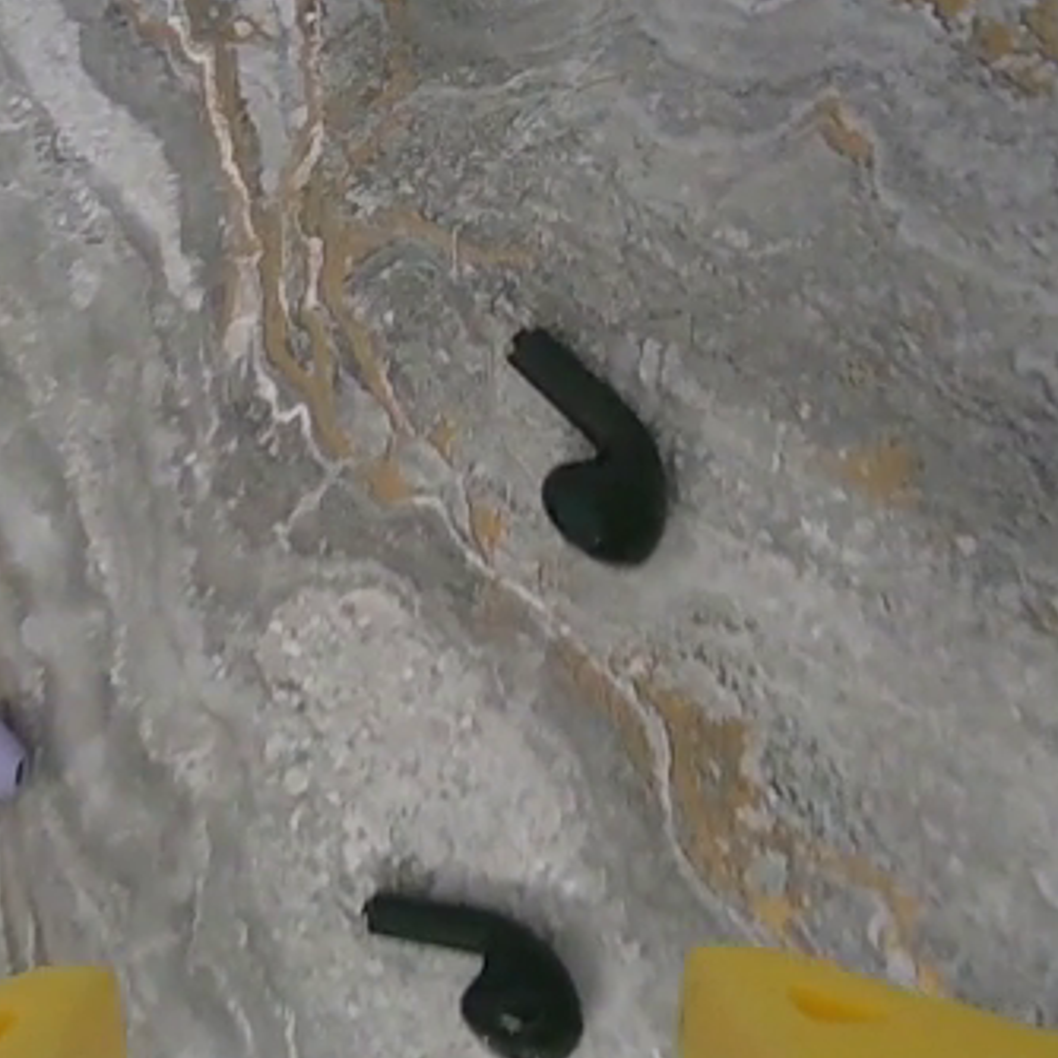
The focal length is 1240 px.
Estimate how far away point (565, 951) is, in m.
0.16
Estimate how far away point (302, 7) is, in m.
0.17
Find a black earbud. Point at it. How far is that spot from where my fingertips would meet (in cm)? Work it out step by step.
Where the fingertips would meet: at (398, 1011), depth: about 9.3 cm
Black earbud: at (524, 1008), depth: about 15.2 cm
Forward = object depth - fingertip depth = 15.2 - 9.3 = 5.9 cm
Right of the fingertips: about 1.6 cm
Down from the fingertips: about 2.2 cm
Total distance = sqrt(forward^2 + right^2 + down^2) = sqrt(5.9^2 + 1.6^2 + 2.2^2) = 6.5 cm
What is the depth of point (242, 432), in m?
0.18
